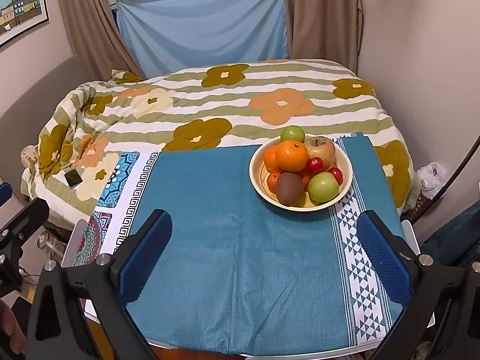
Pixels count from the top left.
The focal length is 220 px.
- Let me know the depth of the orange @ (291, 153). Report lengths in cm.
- The z-distance from the camera to the orange @ (291, 153) is 37.3 cm.
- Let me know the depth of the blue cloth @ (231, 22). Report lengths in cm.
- The z-distance from the camera to the blue cloth @ (231, 22) is 139.7 cm.
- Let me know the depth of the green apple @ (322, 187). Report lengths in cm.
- The z-distance from the camera to the green apple @ (322, 187) is 35.8 cm.
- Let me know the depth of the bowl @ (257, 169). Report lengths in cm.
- The z-distance from the camera to the bowl @ (257, 169) is 43.9 cm.
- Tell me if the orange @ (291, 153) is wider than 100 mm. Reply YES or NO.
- NO
